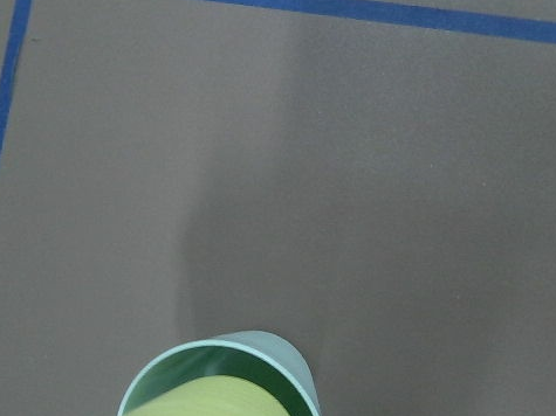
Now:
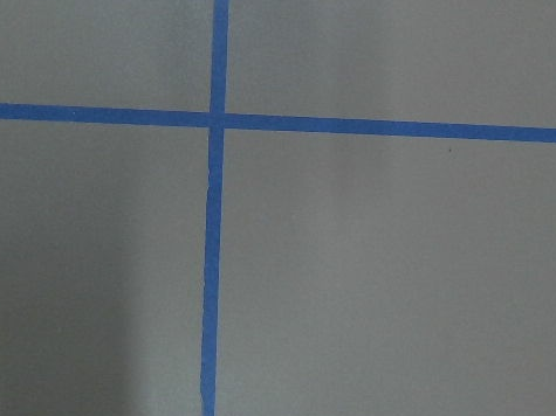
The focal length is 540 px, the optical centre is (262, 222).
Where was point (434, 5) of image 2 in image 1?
out of view
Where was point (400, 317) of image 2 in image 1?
out of view
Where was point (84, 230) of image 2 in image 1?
out of view
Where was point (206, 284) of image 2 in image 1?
out of view
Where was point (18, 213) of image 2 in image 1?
[532, 169]
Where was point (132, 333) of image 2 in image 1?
out of view
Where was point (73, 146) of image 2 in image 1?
out of view
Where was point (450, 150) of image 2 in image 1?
out of view
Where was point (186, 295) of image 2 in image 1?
out of view
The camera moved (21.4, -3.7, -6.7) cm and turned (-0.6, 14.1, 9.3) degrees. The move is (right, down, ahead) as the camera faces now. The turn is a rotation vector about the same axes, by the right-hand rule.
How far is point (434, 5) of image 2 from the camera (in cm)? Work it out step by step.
Same point in image 1: out of view, so can't triangulate
Estimated depth ~ 37.2 cm
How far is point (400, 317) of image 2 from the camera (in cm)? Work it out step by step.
Same point in image 1: out of view, so can't triangulate
Estimated depth ~ 37.0 cm
